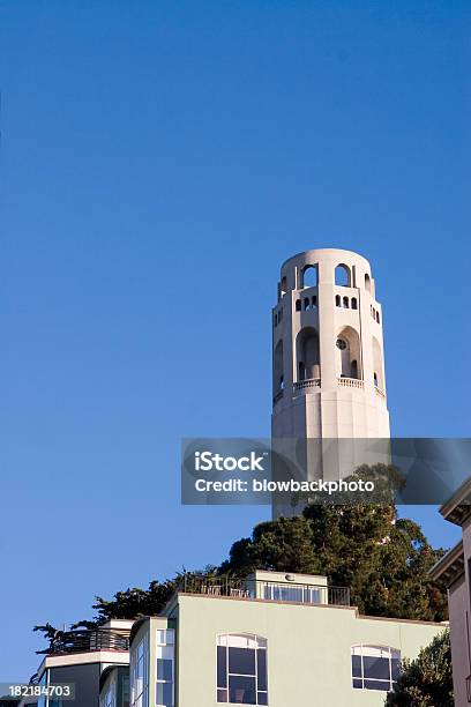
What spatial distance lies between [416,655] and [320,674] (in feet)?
10.9

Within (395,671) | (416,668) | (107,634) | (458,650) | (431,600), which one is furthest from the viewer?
(431,600)

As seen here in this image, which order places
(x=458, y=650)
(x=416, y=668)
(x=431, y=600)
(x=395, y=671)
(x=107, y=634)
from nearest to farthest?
(x=458, y=650) → (x=416, y=668) → (x=395, y=671) → (x=107, y=634) → (x=431, y=600)

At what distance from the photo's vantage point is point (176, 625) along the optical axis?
164 feet

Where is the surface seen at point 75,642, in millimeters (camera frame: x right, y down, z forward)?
(-6256, 11315, 61125)

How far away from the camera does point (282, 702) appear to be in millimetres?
49625

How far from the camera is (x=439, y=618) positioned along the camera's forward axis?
75.8 meters

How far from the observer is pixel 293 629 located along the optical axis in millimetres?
50875

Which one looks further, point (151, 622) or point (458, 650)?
point (151, 622)

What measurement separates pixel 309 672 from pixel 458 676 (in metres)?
15.6

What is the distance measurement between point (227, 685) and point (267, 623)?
2.47m

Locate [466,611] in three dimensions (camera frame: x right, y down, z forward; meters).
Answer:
(5.13, 5.72, 34.62)

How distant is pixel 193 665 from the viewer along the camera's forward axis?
1946 inches

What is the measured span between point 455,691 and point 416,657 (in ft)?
50.4

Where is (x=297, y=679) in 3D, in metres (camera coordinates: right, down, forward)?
(1.99, 10.49, 50.25)

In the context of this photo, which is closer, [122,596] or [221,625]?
[221,625]

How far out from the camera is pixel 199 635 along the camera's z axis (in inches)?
1960

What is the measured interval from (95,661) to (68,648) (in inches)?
82.3

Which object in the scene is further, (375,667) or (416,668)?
(375,667)

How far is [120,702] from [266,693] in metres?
7.11

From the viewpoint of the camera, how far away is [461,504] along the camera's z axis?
33.9 m

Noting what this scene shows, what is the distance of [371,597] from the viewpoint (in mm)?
75562

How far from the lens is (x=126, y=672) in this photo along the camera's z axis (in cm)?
5538
